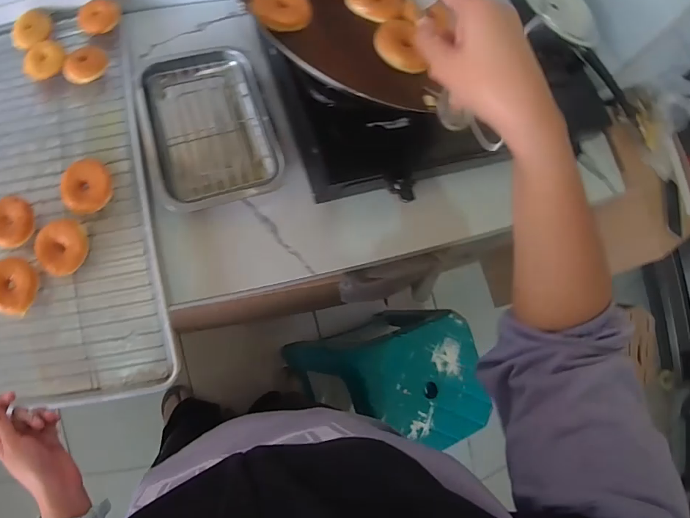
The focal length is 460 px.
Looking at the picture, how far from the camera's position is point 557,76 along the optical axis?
31.91 inches

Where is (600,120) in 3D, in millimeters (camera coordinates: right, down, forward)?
(607, -292, 894)

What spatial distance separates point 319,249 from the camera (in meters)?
0.63

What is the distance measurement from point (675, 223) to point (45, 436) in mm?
1306

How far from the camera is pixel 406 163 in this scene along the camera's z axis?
0.68m

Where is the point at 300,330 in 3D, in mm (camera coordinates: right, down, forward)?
(-126, 211, 1326)

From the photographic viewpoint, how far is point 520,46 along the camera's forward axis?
25.0cm

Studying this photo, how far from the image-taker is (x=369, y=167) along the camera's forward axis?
0.64m

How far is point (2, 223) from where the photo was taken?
0.46m

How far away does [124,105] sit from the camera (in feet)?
1.85

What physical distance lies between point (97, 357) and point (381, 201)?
1.480 feet

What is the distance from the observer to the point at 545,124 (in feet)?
0.84

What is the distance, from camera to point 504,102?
0.25m

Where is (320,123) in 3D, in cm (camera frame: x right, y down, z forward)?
(-3.0, -18.7, 61.2)

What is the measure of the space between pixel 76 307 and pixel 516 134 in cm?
52.4
